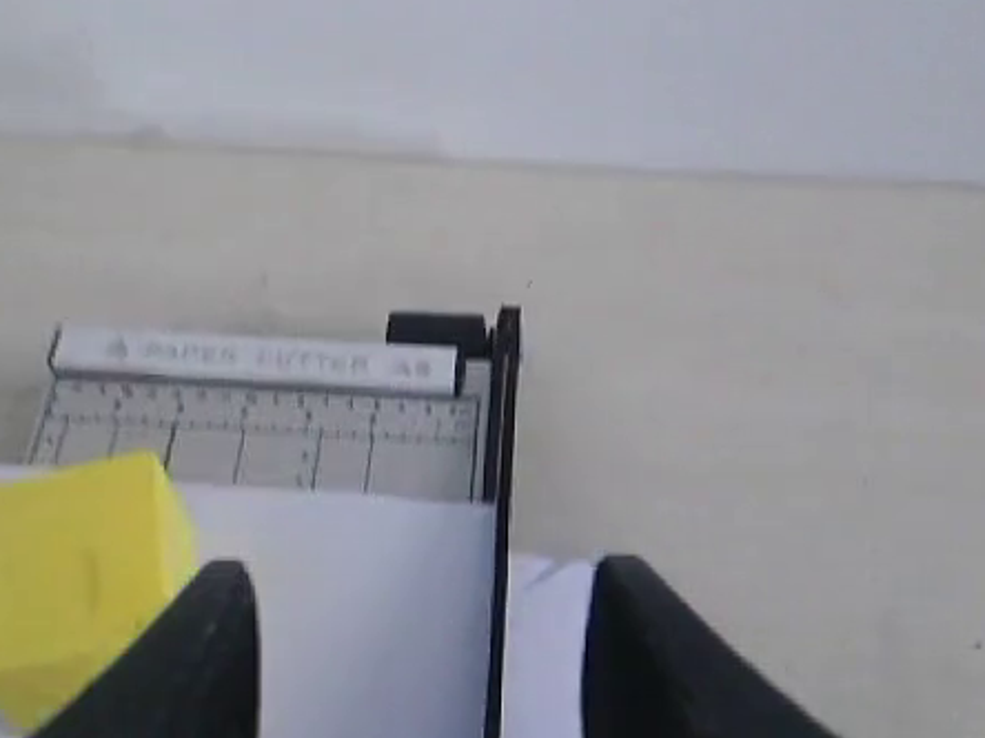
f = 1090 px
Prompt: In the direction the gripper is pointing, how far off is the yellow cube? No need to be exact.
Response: 0.19 m

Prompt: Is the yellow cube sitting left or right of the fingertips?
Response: left

